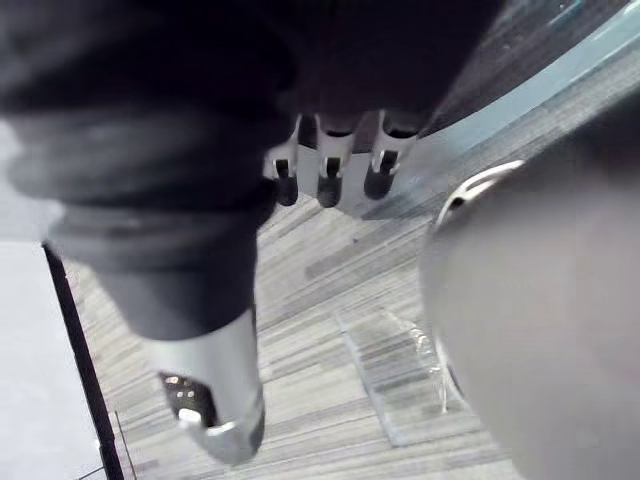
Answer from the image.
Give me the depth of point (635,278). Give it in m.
0.082 meters
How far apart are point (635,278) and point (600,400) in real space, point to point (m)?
0.039 meters
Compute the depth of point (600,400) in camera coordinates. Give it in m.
0.090 meters
